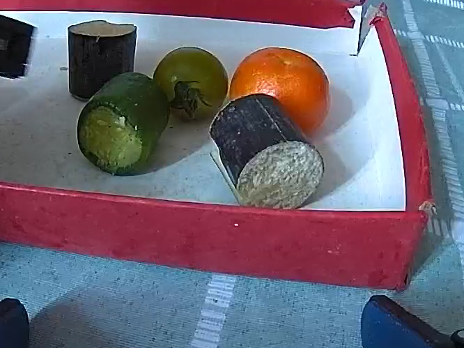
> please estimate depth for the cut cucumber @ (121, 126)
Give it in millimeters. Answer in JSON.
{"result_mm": 201}
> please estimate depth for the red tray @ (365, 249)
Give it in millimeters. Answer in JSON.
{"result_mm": 153}
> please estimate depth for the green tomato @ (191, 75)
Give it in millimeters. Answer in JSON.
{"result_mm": 229}
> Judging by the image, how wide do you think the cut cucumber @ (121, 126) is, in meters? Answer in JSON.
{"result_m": 0.033}
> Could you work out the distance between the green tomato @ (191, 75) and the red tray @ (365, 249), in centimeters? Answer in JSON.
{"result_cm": 11.5}
